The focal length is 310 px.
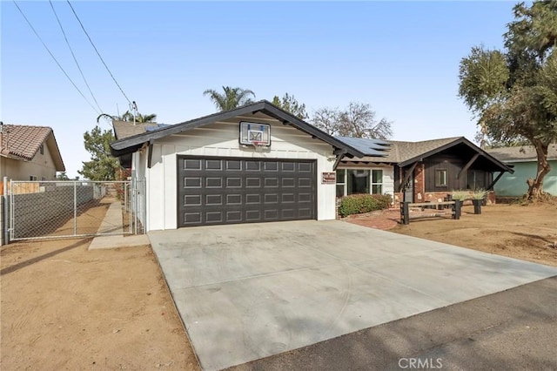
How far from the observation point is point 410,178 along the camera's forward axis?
16547mm

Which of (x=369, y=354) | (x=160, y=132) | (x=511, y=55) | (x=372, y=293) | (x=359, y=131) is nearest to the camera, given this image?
(x=369, y=354)

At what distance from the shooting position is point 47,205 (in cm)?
1176

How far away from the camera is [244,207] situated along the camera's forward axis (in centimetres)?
1037

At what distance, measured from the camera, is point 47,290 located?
4.62m

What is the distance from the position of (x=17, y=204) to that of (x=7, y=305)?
5.86 m

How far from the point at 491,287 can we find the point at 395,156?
12502 mm

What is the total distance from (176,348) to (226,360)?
60 centimetres

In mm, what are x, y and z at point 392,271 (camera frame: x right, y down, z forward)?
(2017, 1522, 5504)

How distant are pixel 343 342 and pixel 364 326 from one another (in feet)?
1.53

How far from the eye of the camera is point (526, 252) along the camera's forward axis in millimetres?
7082

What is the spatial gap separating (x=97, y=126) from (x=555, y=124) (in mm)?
35734

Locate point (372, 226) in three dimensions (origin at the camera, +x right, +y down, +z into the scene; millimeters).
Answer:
(3223, 1411, 10578)

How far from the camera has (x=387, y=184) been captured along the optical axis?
16.2 m

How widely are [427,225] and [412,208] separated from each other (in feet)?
10.0

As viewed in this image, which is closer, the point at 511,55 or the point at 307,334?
the point at 307,334

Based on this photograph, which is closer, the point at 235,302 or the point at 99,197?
the point at 235,302

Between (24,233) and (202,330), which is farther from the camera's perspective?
(24,233)

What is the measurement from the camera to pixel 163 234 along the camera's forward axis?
855cm

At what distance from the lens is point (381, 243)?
777 cm

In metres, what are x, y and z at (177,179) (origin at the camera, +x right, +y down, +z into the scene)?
(-3.09, -0.17, 9.44)

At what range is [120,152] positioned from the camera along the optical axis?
9.58m

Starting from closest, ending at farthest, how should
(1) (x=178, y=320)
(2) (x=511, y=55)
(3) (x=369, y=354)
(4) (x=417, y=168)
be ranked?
(3) (x=369, y=354) < (1) (x=178, y=320) < (4) (x=417, y=168) < (2) (x=511, y=55)
